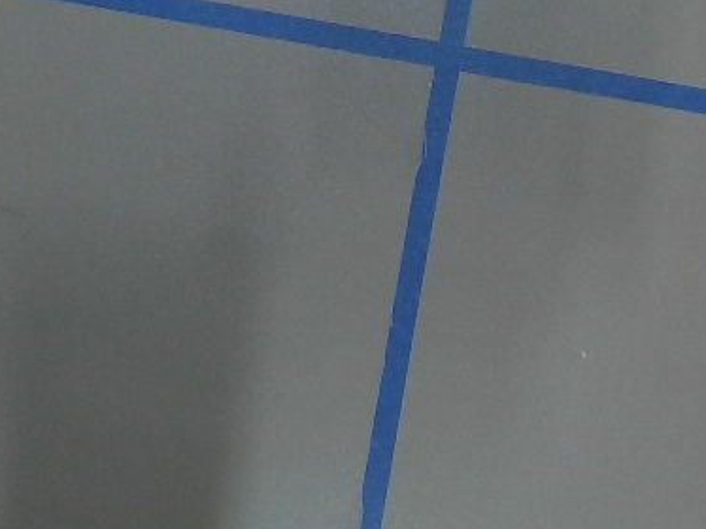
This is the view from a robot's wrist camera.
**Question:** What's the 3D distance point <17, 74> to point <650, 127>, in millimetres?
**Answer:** 254

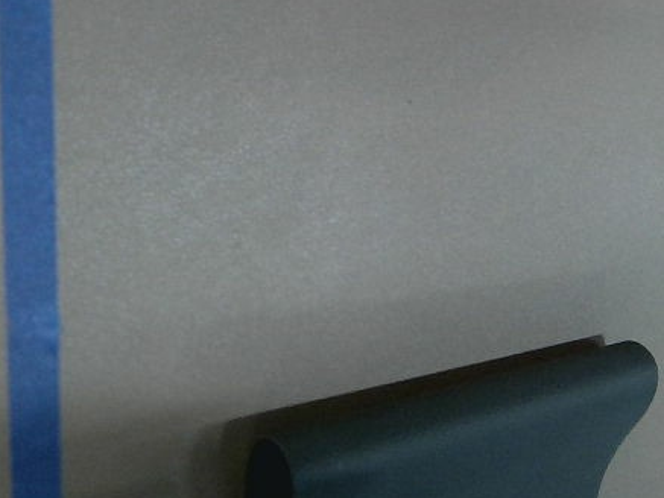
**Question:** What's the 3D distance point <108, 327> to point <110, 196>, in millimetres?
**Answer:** 29

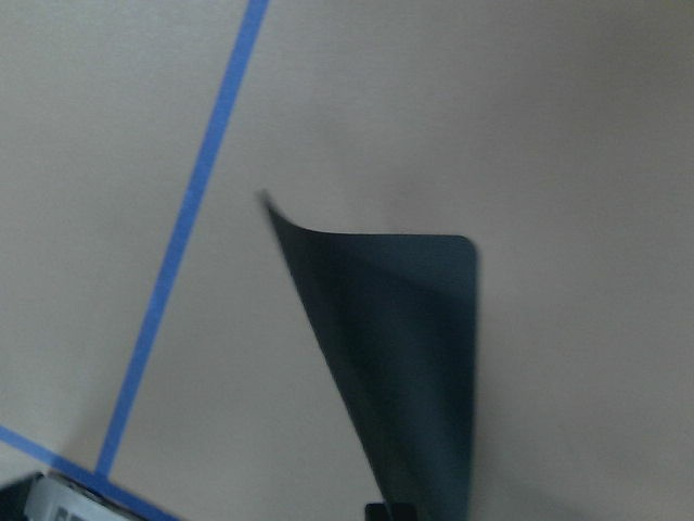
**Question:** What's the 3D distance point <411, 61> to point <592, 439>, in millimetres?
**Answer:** 209

